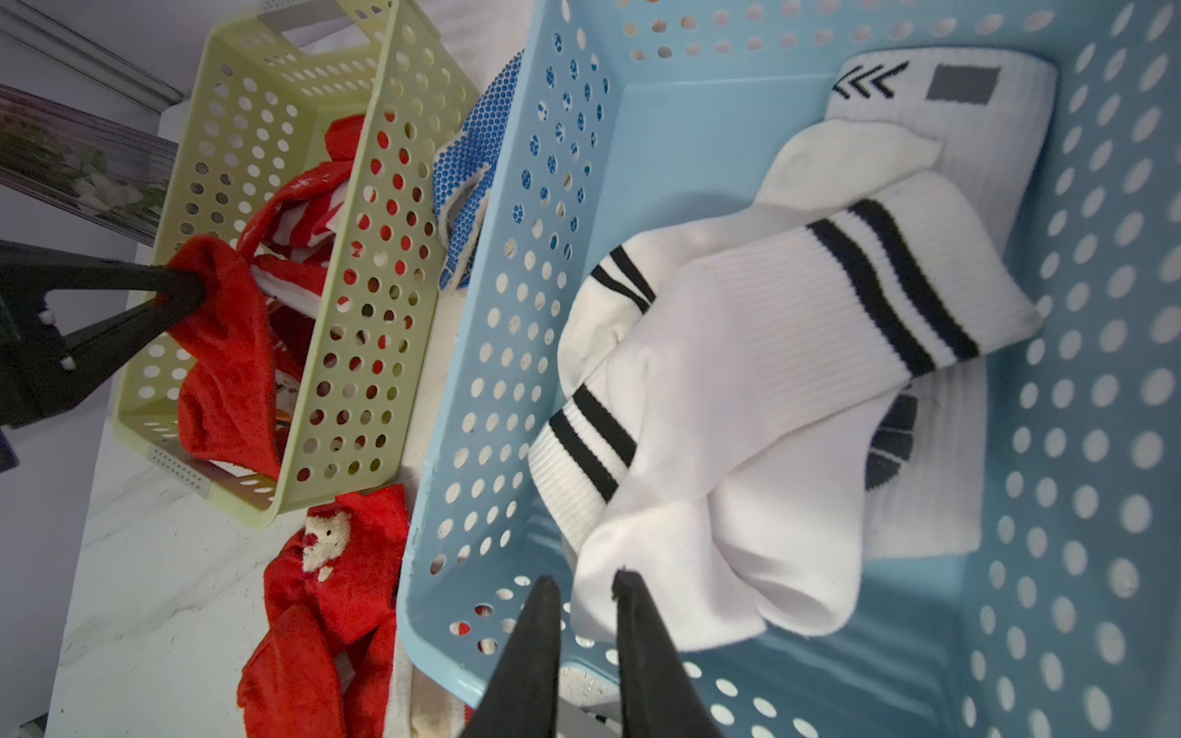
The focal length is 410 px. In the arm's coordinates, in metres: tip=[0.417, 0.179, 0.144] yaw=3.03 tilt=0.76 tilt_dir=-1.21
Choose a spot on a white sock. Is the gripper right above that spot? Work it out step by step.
White sock: pixel (702, 561)
Where the gripper would land: (653, 542)
Error right in the picture ≈ 0.018 m
Error up in the picture ≈ -0.004 m
Picture right, in the arm's axes = (cos(yaw), sin(yaw)) = (cos(3.03), sin(3.03)) = (-0.994, 0.111)
Picture up, in the arm's axes = (-sin(yaw), cos(yaw)) = (-0.111, -0.994)
Move = error right × picture right + error up × picture up = 0.018 × (-0.994, 0.111) + (-0.004) × (-0.111, -0.994) = (-0.017, 0.006) m
Target = tip + move = (0.417, 0.179) + (-0.017, 0.006) = (0.400, 0.185) m
Distance to move = √((-0.017)² + 0.006²) = 0.018 m
Lined up (within 0.02 m)? 0.018 < 0.02, so yes
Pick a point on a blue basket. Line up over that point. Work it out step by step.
Blue basket: pixel (487, 358)
Where the gripper would land: (653, 542)
Error right in the picture ≈ -0.071 m
Error up in the picture ≈ 0.068 m
Picture right, in the arm's axes = (cos(yaw), sin(yaw)) = (cos(3.03), sin(3.03)) = (-0.994, 0.111)
Picture up, in the arm's axes = (-sin(yaw), cos(yaw)) = (-0.111, -0.994)
Move = error right × picture right + error up × picture up = -0.071 × (-0.994, 0.111) + 0.068 × (-0.111, -0.994) = (0.063, -0.075) m
Target = tip + move = (0.417, 0.179) + (0.063, -0.075) = (0.480, 0.104) m
Distance to move = √(0.063² + (-0.075)²) = 0.098 m
Lined up already (within 0.02 m)? 0.098 ≥ 0.02, so no
